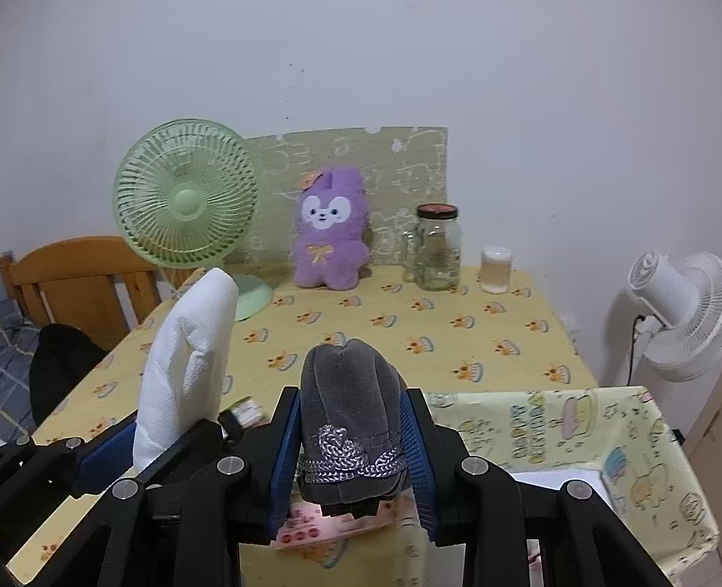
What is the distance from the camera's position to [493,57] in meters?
0.533

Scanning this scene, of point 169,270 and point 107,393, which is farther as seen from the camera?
point 169,270

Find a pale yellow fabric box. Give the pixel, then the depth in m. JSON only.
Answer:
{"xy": [583, 431], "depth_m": 0.227}

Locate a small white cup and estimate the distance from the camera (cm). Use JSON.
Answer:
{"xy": [496, 271], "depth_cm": 58.9}

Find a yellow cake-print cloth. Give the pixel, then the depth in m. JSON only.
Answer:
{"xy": [440, 339], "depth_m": 0.478}

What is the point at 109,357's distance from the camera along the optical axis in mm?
461

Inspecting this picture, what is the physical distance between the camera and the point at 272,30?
544mm

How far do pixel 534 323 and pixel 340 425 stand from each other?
0.481 m

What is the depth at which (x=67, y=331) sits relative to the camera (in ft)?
2.265

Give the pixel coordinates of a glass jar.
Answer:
(437, 248)

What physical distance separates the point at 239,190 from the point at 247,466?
45.9cm

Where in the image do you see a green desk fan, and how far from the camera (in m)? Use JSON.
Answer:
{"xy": [188, 213], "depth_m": 0.427}

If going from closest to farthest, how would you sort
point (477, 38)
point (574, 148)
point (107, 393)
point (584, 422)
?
point (584, 422), point (107, 393), point (477, 38), point (574, 148)

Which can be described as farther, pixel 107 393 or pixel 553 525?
pixel 107 393

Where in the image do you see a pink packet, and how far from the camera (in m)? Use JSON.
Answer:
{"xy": [308, 532], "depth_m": 0.226}

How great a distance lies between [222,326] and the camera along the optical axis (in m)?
0.114

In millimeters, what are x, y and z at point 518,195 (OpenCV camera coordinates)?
(319, -200, 647)

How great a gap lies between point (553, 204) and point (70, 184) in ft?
3.990

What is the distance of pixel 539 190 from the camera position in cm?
63.6

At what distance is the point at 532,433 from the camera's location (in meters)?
0.233

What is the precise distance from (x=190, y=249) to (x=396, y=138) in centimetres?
42.4

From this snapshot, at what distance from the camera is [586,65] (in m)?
0.501

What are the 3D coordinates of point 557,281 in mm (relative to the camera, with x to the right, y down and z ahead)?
(445, -31, 713)
